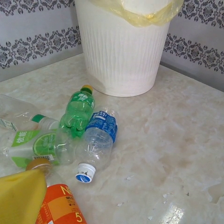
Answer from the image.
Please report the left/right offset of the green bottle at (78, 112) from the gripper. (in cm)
left: 12.5
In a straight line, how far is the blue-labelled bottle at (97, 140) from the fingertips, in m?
0.260
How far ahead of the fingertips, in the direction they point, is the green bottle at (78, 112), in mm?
283
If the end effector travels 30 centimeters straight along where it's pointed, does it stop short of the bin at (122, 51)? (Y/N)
Y
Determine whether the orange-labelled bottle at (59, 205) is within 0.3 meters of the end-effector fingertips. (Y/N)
Y
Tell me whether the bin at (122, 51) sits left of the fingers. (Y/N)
Y
